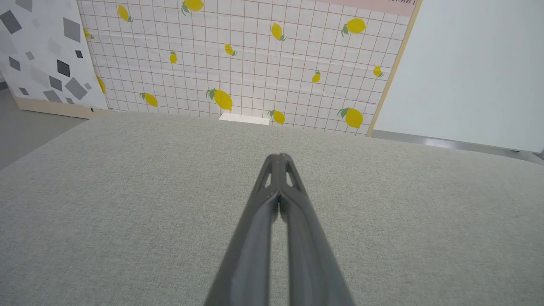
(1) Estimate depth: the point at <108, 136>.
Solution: About 34.3 centimetres from the camera.
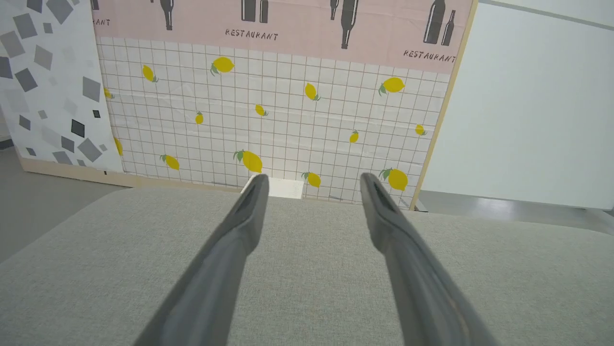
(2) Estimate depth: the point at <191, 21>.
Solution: About 75.3 centimetres from the camera.
